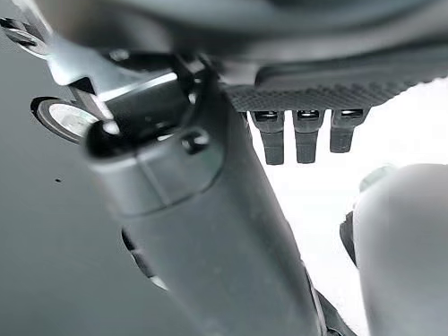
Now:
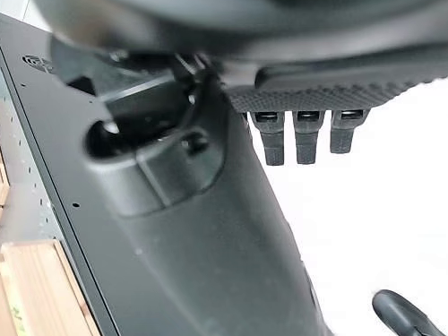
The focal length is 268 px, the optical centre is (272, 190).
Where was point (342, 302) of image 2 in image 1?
hidden
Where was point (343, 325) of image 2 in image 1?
hidden
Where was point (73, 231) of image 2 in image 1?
out of view
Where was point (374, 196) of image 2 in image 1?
[303, 195]
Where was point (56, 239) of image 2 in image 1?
out of view
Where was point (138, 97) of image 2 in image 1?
on the gripper
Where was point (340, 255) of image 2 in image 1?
hidden
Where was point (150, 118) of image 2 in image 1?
on the gripper
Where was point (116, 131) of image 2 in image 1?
on the gripper
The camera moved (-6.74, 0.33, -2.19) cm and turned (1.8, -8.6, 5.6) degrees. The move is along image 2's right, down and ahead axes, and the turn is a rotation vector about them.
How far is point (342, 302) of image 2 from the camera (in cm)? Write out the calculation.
In image 1: hidden, so can't triangulate
Depth ≈ 60.5 cm
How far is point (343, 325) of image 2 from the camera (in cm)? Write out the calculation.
In image 1: hidden, so can't triangulate
Depth ≈ 60.3 cm
